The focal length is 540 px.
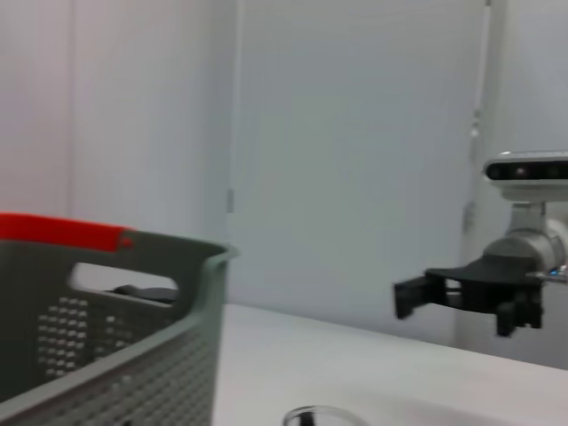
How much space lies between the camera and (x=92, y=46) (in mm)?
601

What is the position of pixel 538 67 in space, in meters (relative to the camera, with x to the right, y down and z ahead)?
(0.375, -0.217, 0.788)

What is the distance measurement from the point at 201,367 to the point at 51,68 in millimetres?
352

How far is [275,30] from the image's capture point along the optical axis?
0.891 meters

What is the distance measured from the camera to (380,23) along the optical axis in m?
0.842

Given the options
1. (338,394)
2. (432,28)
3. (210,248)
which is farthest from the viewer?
(432,28)

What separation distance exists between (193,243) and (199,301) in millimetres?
98

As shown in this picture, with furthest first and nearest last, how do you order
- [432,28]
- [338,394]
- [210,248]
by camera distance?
[432,28] → [338,394] → [210,248]

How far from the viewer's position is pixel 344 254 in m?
0.904

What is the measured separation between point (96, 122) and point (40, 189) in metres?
0.107

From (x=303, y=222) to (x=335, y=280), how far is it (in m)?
0.114

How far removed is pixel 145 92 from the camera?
69.3 centimetres

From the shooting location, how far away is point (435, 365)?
0.759m

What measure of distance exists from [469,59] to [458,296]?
455 mm

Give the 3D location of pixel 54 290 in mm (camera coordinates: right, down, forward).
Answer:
(-210, 69, 510)

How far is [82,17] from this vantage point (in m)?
0.581

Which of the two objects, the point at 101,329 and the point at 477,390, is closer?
the point at 101,329

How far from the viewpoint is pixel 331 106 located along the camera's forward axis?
0.880 metres

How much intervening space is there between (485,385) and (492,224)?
251 millimetres

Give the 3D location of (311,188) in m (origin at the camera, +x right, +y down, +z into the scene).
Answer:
(0.055, -0.048, 0.907)

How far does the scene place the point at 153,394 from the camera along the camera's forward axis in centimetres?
32.5

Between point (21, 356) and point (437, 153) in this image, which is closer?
point (21, 356)

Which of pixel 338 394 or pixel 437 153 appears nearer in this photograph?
pixel 338 394
